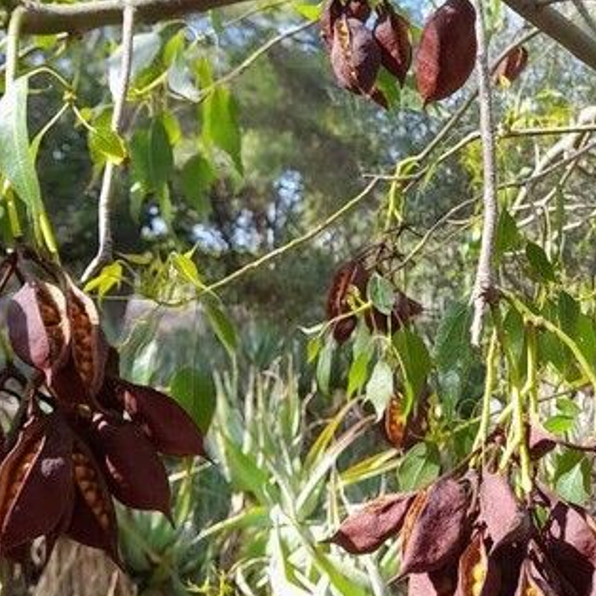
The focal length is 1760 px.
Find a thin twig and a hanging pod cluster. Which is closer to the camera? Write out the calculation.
Thin twig: at (118, 131), depth ~ 68.3 cm
Hanging pod cluster: at (549, 585), depth ~ 61.7 cm
Compare the depths: 61.7 < 68.3
Closer: hanging pod cluster
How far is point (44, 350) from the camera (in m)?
0.63
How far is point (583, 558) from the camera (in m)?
0.64
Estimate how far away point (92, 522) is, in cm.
67.2
